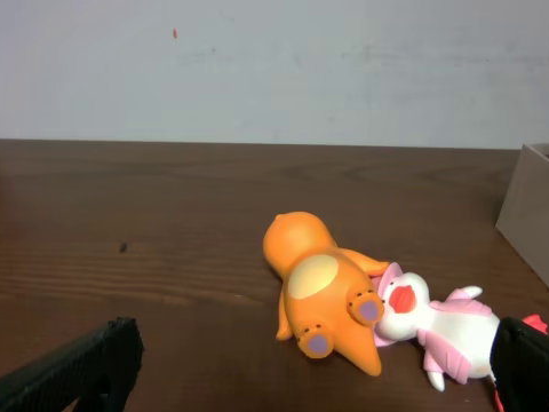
lens-to-point at <203, 216> distance (centimetres) = 44.3
d(the point at <161, 294>, the point at <173, 232>) (centimetres) = 9.3
the point at <173, 232> depth (centimetres) = 41.9
range to the point at <203, 330> (centimetres) = 30.5
d(the point at <203, 330>, the point at <136, 267>) (centimetres) = 10.9
